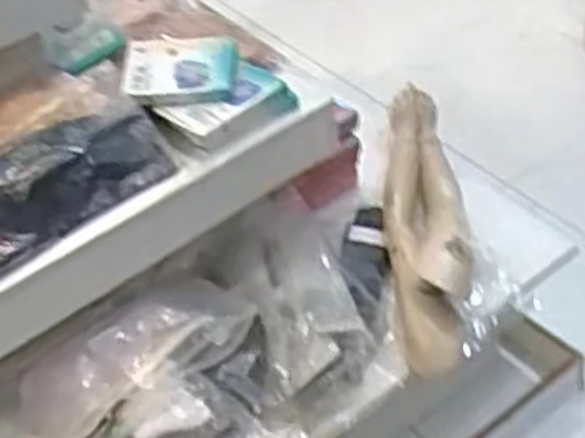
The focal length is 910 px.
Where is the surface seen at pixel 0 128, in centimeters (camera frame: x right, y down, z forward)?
(-40.3, -12.9, 131.4)

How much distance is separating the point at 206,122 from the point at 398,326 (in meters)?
0.417

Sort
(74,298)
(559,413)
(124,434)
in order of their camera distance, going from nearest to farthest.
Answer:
1. (124,434)
2. (74,298)
3. (559,413)

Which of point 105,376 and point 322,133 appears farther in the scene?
point 322,133

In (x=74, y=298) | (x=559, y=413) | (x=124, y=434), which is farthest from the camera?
(x=559, y=413)

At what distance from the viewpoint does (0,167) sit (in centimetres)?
122.6

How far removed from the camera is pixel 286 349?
130.9cm

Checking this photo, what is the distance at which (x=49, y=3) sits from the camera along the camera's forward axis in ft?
4.681

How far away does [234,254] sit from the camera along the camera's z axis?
57.44 inches

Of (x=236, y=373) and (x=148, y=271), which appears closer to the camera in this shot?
(x=236, y=373)

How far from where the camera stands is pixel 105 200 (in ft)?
4.198

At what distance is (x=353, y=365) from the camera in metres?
1.333

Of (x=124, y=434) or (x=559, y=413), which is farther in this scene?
(x=559, y=413)

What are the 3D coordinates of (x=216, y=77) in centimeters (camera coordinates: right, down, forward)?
(-11.2, -21.0, 135.3)

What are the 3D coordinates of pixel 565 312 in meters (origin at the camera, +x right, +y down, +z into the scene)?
(0.480, 0.165, 1.592)

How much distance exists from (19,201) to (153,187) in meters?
0.174

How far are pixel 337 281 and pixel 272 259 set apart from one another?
0.363ft

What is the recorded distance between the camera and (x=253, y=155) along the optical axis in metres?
1.468

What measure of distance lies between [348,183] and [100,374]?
63.1 cm

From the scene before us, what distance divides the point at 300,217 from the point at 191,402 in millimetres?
341

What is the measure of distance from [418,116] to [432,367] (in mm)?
577

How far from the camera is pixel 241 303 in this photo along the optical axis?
1.342 metres

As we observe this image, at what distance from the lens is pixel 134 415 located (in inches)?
49.05
